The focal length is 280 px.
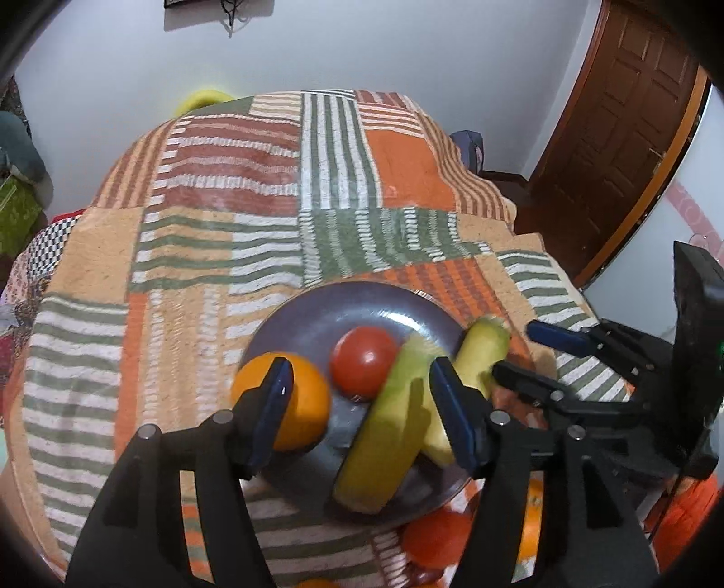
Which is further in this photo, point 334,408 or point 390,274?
point 390,274

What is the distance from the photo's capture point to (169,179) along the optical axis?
258 millimetres

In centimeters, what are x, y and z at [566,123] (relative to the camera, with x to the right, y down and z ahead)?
(140.0, -116.4, 126.3)

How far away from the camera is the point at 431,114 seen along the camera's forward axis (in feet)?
3.93

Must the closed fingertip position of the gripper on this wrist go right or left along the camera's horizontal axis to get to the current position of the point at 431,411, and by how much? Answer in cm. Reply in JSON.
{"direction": "right", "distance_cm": 4.2}

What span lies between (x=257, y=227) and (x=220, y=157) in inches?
4.41

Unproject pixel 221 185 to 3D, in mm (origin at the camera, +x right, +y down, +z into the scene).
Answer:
(-168, -126, 283)

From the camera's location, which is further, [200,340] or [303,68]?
[303,68]

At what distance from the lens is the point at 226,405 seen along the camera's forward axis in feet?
0.57

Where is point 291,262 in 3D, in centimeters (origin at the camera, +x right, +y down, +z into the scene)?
(-7.1, -3.0, 26.9)

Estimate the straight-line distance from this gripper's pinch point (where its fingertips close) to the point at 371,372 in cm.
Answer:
4.4

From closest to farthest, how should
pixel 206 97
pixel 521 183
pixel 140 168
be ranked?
pixel 140 168, pixel 206 97, pixel 521 183

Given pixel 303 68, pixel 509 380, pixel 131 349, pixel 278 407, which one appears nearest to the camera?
pixel 278 407

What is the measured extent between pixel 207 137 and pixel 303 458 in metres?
0.38

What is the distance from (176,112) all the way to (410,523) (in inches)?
51.02

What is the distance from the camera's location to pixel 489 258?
302mm

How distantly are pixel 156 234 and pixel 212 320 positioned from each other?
13.0cm

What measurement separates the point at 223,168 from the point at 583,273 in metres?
1.39

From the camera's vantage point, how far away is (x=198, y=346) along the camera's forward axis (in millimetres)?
193

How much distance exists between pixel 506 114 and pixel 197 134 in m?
1.76

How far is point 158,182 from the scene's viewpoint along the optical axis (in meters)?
0.25

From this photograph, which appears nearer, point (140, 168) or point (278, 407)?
point (278, 407)

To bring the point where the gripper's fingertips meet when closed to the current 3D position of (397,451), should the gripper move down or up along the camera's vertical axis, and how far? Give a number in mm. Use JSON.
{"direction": "down", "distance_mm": 54}

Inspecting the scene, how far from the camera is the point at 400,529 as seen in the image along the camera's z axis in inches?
5.42

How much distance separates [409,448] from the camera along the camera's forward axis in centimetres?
14.0

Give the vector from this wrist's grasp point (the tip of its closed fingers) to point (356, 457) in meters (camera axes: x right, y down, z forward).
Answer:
(-0.004, 0.059, 0.008)

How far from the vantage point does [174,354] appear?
19.0cm
